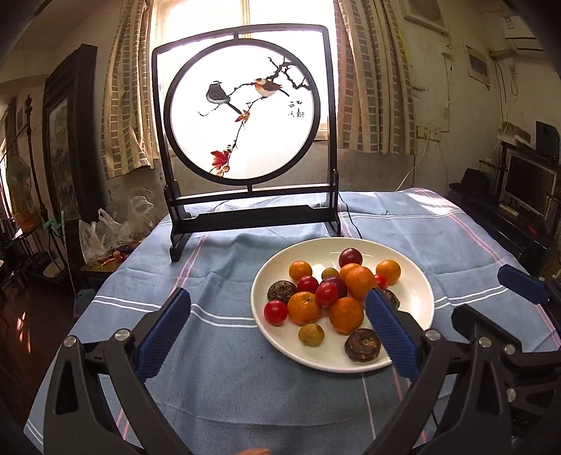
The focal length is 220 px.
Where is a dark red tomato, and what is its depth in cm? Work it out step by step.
Pixel: (275, 312)
Edge pixels: (265, 305), (285, 319)
Size in the image = sqrt((285 - 265)**2 + (319 - 305)**2) = 24 px
Real size ~ 2.9 cm
Distance from the camera = focal length * real size / size in the image = 220 * 2.9 / 24 = 26.6 cm
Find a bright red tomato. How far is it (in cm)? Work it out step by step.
Pixel: (328, 293)
Edge pixels: (327, 281), (327, 307)
Size in the image = 307 - 281 = 26 px
Real size ~ 3.0 cm
Distance from the camera = focal length * real size / size in the image = 220 * 3.0 / 26 = 25.4 cm
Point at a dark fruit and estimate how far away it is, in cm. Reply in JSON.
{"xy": [363, 345], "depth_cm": 19.3}
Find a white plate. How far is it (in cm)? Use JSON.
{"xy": [320, 253], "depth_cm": 36.9}
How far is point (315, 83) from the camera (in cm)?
34.0
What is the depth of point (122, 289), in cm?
30.8
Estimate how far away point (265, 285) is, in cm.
30.1
